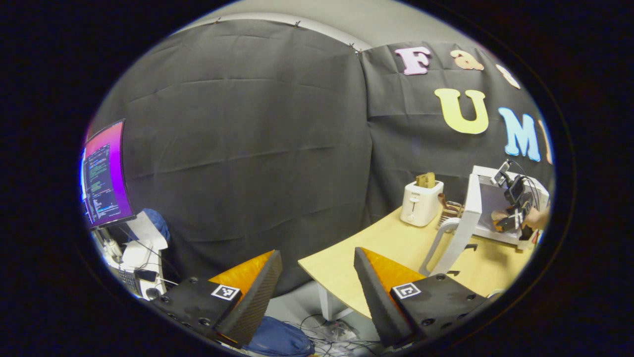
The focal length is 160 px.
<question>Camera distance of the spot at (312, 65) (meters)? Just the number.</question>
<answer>0.681</answer>
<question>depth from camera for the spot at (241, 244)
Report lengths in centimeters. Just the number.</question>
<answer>64.5</answer>
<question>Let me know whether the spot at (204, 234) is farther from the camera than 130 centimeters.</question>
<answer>No.</answer>
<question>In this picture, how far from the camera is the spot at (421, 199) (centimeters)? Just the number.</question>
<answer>52.1</answer>
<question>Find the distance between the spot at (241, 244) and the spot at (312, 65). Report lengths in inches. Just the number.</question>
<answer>46.0</answer>
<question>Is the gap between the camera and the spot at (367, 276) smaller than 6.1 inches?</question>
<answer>Yes.</answer>
